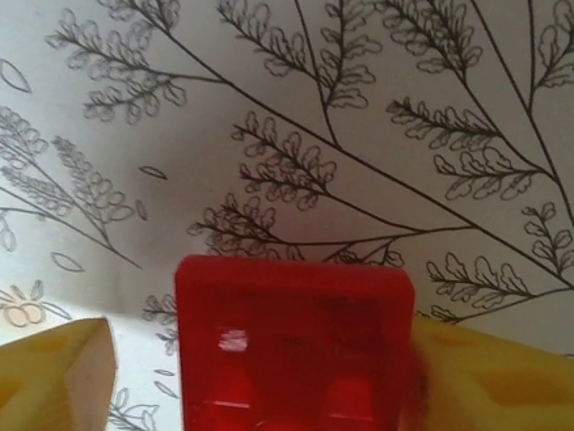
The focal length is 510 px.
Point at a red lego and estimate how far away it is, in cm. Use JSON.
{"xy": [294, 349], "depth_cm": 8.1}
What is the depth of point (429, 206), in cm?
8.6
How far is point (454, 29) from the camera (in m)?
0.076
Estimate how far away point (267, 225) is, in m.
0.091
